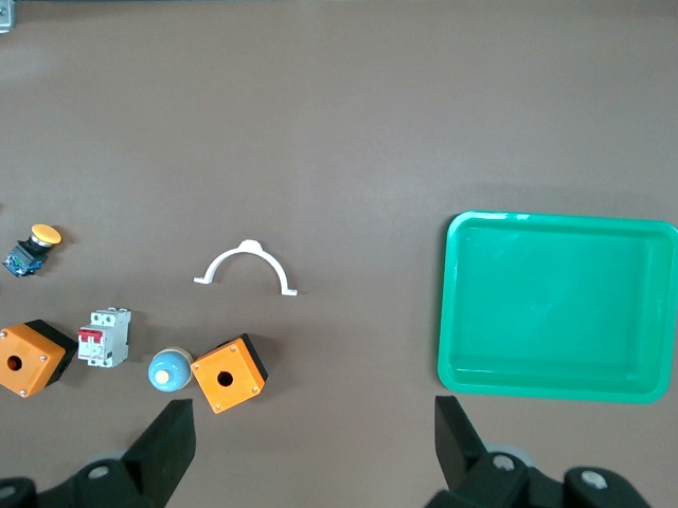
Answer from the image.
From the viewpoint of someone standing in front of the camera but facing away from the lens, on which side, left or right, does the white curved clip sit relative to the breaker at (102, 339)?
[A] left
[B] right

[B] right

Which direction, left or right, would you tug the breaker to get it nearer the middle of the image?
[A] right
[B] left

[A] right

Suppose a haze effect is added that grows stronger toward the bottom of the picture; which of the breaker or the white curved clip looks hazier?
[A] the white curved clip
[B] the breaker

[B] the breaker

